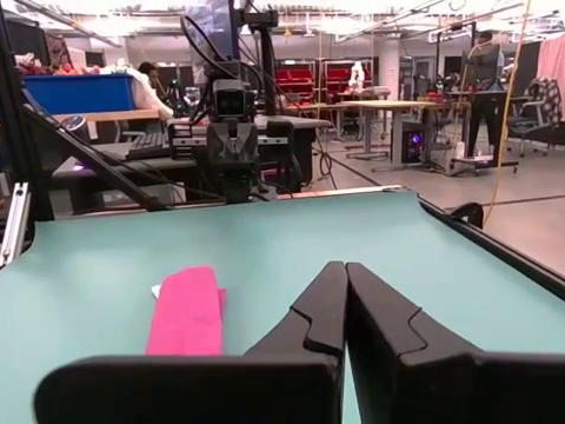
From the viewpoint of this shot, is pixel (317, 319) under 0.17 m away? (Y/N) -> Y
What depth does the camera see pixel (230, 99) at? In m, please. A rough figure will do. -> ~0.56 m
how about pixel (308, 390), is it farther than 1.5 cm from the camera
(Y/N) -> Y
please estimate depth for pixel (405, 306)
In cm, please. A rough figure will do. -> ~7 cm
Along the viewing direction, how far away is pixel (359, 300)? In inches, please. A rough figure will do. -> ~3 in
